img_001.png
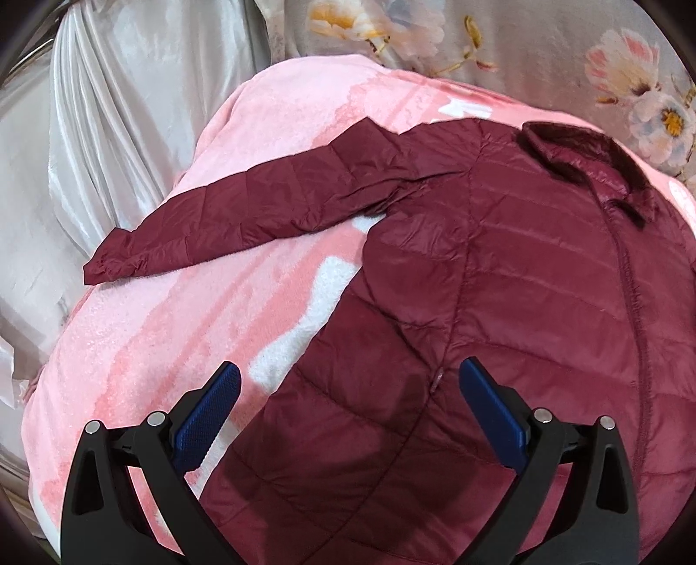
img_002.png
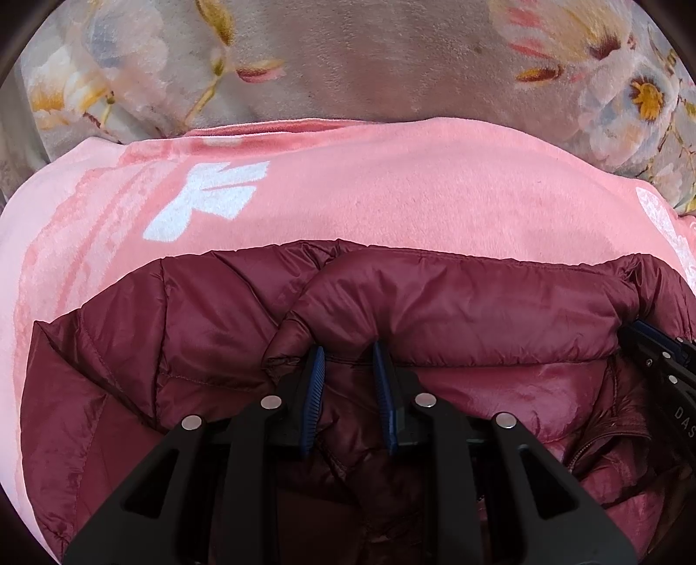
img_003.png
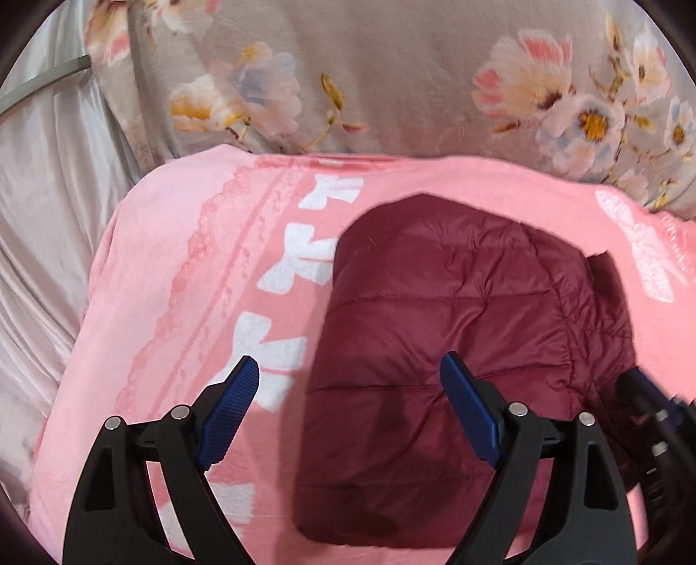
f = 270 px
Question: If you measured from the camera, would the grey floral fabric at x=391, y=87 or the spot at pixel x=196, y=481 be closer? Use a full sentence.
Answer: Between the grey floral fabric at x=391, y=87 and the spot at pixel x=196, y=481, the one more in the foreground is the spot at pixel x=196, y=481.

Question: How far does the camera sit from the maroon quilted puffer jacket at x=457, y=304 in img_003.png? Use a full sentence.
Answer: The depth of the maroon quilted puffer jacket at x=457, y=304 in img_003.png is 16.5cm.

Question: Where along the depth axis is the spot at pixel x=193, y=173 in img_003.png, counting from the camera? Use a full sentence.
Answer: The spot at pixel x=193, y=173 in img_003.png appears at a camera distance of 38.6cm.

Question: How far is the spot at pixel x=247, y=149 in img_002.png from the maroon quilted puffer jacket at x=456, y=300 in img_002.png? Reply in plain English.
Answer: Straight-line distance, the spot at pixel x=247, y=149 in img_002.png to the maroon quilted puffer jacket at x=456, y=300 in img_002.png: 22.6cm.

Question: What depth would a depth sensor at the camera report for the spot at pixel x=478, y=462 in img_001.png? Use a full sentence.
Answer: The distance between the lens and the spot at pixel x=478, y=462 in img_001.png is 10.5cm.

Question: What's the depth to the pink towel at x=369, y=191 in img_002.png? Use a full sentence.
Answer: From where the picture was taken, the pink towel at x=369, y=191 in img_002.png is about 17.0cm away.

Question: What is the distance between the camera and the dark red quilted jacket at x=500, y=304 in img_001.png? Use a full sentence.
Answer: The image puts the dark red quilted jacket at x=500, y=304 in img_001.png at a depth of 15.9cm.

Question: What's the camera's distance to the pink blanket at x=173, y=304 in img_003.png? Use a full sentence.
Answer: The z-distance from the camera to the pink blanket at x=173, y=304 in img_003.png is 29.3cm.

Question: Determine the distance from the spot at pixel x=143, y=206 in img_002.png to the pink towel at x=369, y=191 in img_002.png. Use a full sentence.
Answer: The spot at pixel x=143, y=206 in img_002.png and the pink towel at x=369, y=191 in img_002.png sit about 19.2cm from each other.

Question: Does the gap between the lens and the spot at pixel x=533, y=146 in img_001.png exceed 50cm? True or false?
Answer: false

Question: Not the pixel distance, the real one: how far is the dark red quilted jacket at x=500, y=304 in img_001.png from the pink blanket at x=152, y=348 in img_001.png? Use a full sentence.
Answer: A string stretched from the dark red quilted jacket at x=500, y=304 in img_001.png to the pink blanket at x=152, y=348 in img_001.png would measure 28.2cm.

